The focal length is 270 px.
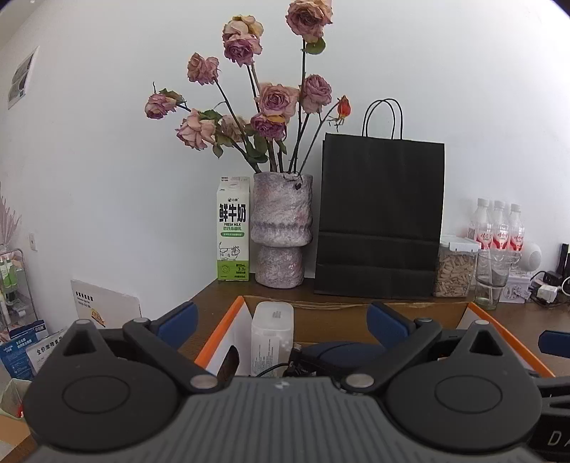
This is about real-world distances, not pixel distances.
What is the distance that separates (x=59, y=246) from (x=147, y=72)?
31.79 inches

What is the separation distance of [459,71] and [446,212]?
1.303 feet

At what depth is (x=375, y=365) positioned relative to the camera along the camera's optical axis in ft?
0.217

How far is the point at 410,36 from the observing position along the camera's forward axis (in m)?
0.497

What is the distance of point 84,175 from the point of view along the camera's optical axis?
760 millimetres

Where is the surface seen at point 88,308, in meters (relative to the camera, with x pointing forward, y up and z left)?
(0.867, -0.294, 0.814)

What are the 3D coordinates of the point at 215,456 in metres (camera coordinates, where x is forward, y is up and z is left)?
(0.035, -0.039, 0.012)

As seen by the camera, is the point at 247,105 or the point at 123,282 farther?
the point at 123,282

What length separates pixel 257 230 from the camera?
554 mm

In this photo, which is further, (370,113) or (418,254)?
(370,113)

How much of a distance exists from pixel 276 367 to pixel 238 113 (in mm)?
597

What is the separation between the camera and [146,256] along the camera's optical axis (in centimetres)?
75.6

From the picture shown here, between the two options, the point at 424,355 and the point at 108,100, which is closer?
the point at 424,355

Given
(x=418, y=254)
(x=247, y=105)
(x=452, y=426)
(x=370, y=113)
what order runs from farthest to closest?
(x=247, y=105) > (x=370, y=113) > (x=418, y=254) > (x=452, y=426)

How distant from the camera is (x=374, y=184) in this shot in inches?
19.75

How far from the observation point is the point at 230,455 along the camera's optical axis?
0.117 feet

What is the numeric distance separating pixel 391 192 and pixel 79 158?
1.034m

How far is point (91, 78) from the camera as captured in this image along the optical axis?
0.687m

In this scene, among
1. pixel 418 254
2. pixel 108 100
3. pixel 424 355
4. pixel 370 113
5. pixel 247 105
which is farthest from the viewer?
pixel 108 100

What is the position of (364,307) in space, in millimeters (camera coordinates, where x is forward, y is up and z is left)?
(328, -91, -106)

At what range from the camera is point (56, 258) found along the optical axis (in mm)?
873

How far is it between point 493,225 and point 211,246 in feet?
2.459

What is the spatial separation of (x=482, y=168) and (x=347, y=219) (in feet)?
1.356
